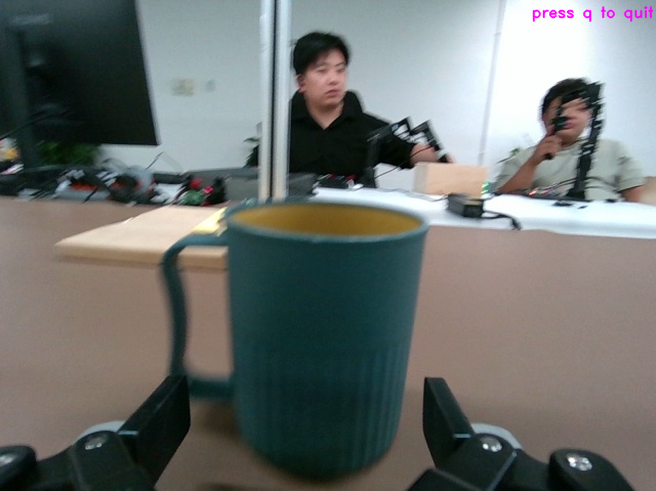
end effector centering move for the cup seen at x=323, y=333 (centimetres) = right 0.8 / up 3.6
